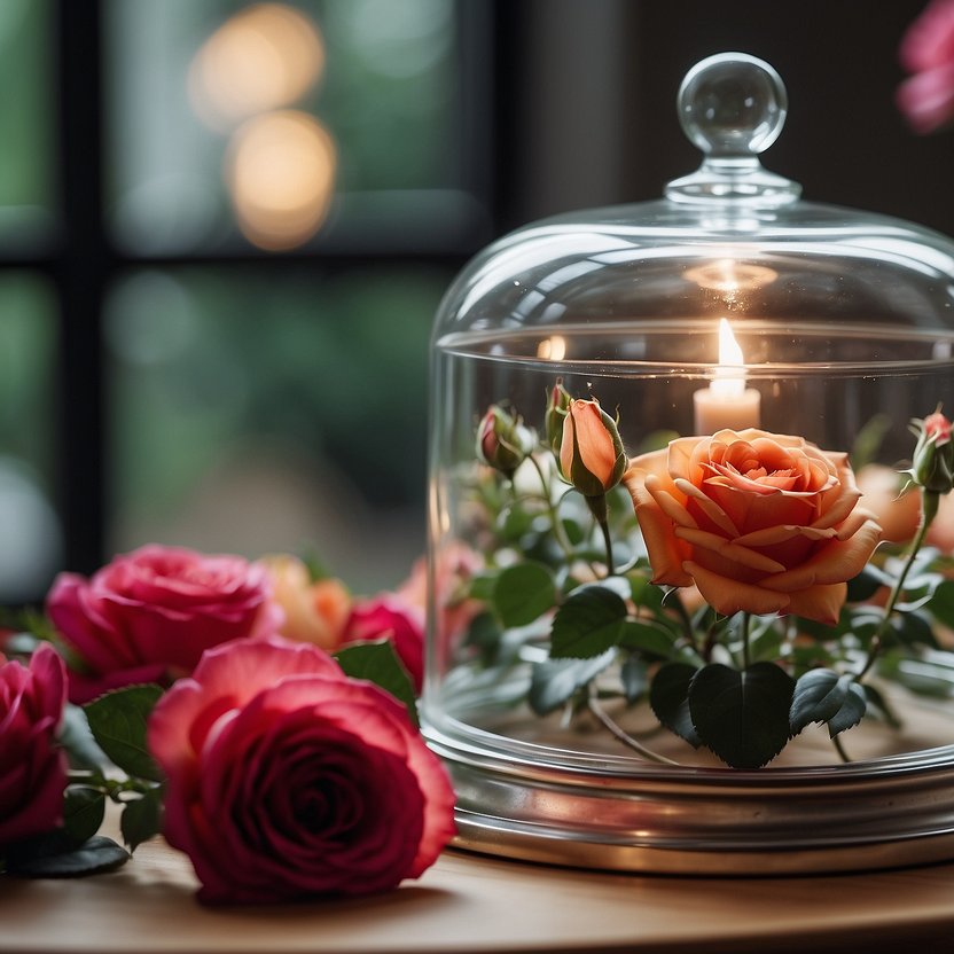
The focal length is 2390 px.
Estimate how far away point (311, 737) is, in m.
0.747
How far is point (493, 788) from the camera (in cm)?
81.9
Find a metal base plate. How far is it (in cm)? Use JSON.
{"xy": [755, 810], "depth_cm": 78.7}
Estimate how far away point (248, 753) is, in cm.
74.4
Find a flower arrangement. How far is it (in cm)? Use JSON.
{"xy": [706, 579], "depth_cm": 76.4}
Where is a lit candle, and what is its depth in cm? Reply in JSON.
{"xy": [726, 391], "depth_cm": 84.7}
